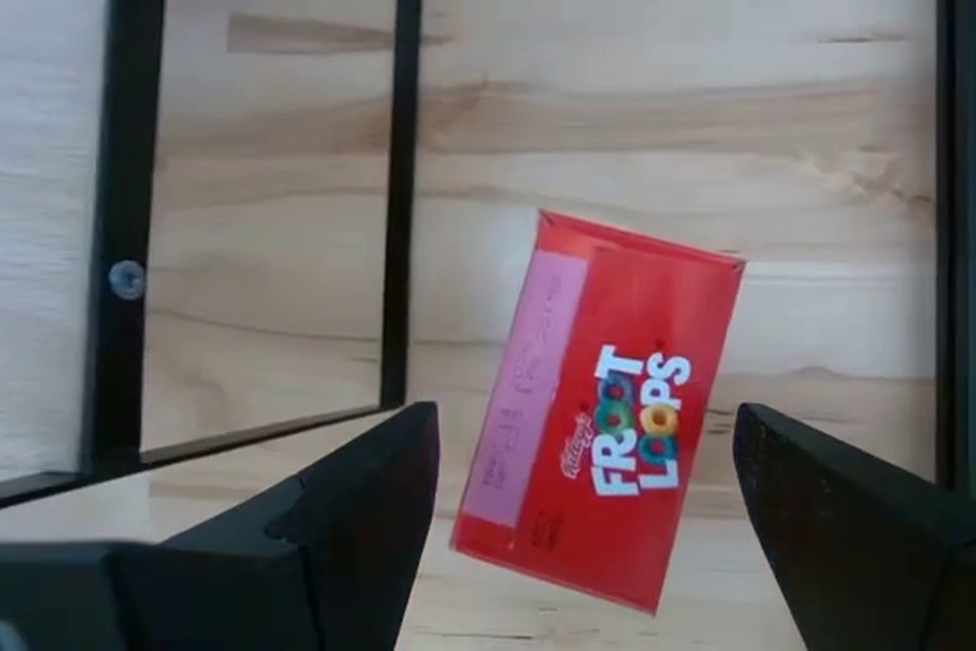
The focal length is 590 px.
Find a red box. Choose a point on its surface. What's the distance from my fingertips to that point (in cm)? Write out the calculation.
Where the fingertips would meet: pixel (591, 429), depth ≈ 10.9 cm
Red box: pixel (591, 431), depth ≈ 10.9 cm
Ahead = object depth − fingertip depth = 10.9 − 10.9 = 0.0 cm
Right of the fingertips ≈ 0.0 cm
Down from the fingertips ≈ 0.0 cm
Straight-line distance = √(ahead² + right² + down²) = √(0.0² + 0.0² + 0.0²) = 0.0 cm
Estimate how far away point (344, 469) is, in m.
0.08
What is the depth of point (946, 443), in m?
0.21
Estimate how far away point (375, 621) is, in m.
0.08
